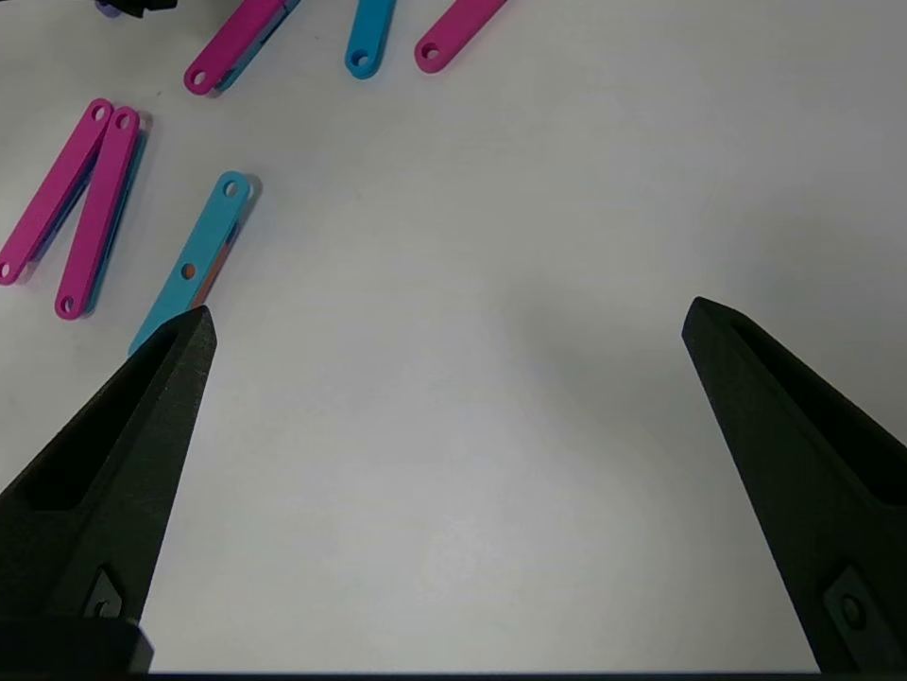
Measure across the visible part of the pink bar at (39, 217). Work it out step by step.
Physical span ~ 12.8 cm
Opposite edges: (0, 283), (109, 102)
Apparent span = sqrt((109 - 0)**2 + (283 - 102)**2) = 211 px
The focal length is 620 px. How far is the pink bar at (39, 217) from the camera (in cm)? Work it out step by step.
Distance = focal length * physical span / apparent span = 620 * 12.8 / 211 = 37.6 cm
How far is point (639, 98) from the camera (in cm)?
28.6
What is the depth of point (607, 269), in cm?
27.9
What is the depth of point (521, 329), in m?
0.286
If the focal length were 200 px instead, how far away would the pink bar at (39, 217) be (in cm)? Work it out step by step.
Distance = focal length * physical span / apparent span = 200 * 12.8 / 211 = 12.1 cm
